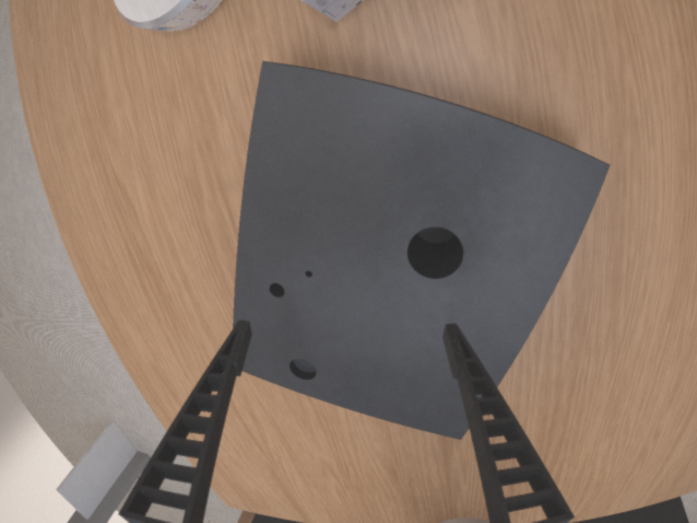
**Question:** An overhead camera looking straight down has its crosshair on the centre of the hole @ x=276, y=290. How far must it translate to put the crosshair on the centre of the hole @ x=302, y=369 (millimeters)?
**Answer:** 59 millimeters

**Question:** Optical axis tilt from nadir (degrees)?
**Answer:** 29 deg

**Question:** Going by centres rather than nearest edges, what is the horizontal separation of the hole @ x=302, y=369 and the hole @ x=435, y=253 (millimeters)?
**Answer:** 116 millimeters

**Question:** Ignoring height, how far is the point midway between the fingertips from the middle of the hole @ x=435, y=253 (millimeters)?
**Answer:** 37 millimeters

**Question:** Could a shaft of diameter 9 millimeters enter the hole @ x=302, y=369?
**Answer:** yep

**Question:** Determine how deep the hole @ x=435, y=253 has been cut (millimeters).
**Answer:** 46 millimeters

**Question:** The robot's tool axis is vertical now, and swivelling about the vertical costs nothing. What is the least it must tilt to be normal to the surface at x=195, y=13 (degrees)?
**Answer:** 90 deg

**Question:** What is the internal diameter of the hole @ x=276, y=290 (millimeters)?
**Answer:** 10 millimeters

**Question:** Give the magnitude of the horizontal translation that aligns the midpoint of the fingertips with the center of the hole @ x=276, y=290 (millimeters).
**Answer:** 54 millimeters

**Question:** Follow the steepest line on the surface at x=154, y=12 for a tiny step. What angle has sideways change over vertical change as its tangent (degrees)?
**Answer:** 89 deg

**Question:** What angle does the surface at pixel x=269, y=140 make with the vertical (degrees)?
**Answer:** 90 deg

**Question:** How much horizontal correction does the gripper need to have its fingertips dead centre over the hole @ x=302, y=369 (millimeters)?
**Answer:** 82 millimeters

